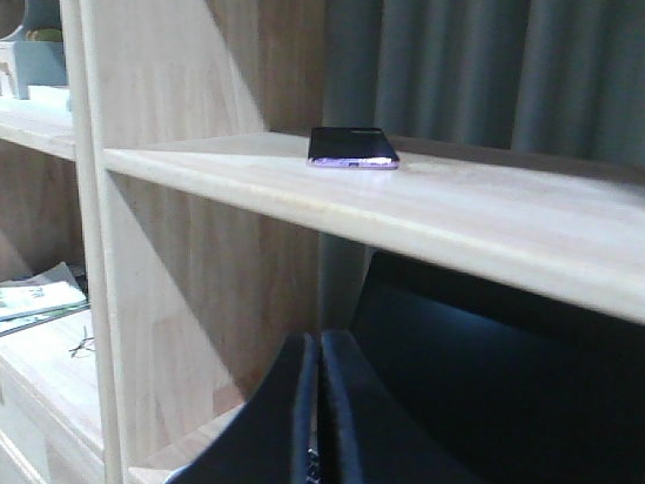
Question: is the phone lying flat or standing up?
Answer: lying flat

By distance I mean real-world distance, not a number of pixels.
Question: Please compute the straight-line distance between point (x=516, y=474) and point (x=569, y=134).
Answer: 32.9 cm.

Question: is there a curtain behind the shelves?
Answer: yes, there is

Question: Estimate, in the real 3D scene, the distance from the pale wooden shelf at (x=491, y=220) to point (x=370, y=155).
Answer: 17.2 cm.

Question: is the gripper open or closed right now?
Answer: closed, or very nearly

